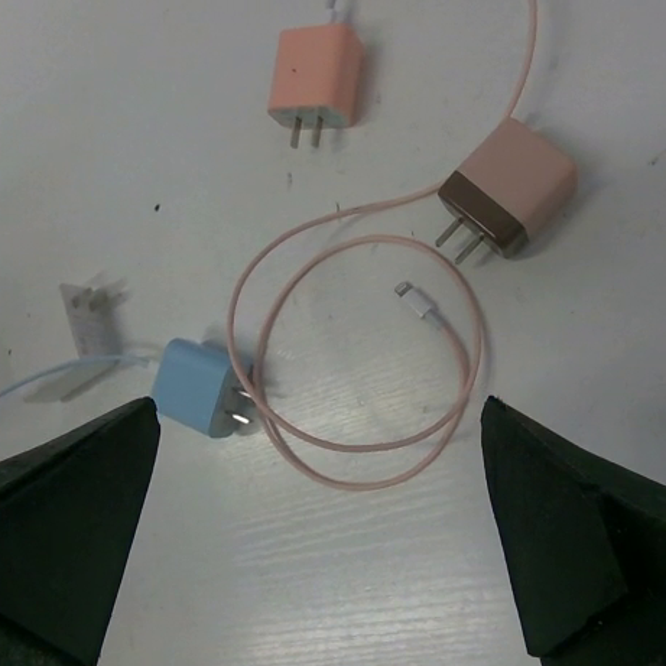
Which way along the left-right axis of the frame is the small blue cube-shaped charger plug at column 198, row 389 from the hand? left
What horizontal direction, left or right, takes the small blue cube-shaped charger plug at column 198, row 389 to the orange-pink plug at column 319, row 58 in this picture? right
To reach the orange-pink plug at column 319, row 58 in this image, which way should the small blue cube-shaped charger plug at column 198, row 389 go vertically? up
